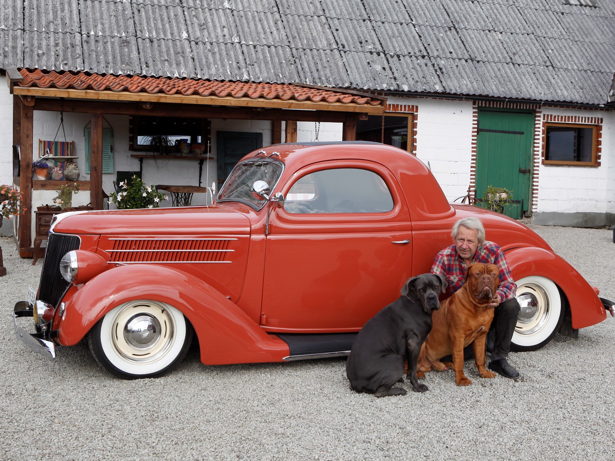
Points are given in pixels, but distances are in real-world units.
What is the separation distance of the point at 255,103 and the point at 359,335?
5843 mm

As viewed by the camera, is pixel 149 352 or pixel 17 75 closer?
pixel 149 352

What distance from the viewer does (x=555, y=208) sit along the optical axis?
14.4 m

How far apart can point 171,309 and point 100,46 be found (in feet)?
28.6

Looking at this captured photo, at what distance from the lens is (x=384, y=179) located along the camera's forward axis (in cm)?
492

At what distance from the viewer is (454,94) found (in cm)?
1288

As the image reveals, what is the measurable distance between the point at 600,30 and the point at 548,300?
12.4m

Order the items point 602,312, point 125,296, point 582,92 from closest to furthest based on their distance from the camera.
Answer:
point 125,296 → point 602,312 → point 582,92

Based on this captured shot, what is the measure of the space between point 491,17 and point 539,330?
37.4ft

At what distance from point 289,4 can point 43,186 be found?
6.67 meters

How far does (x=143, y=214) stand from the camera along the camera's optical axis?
15.2 feet

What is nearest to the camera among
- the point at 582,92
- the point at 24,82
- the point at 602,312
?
the point at 602,312

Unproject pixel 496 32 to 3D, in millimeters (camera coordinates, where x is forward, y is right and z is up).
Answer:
(14445, 4213, 4417)

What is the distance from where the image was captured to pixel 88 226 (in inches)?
176

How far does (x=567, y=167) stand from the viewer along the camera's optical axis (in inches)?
567

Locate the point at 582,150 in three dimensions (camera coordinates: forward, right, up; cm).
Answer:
(1459, 620, 180)

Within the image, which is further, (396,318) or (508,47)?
(508,47)

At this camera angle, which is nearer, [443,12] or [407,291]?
[407,291]

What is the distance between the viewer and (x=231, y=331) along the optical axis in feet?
14.4

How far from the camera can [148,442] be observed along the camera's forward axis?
11.3 feet

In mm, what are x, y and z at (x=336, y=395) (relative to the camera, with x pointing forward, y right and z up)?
(4172, 186, -1052)

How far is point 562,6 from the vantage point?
1561cm

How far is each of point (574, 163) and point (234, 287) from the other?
39.1 feet
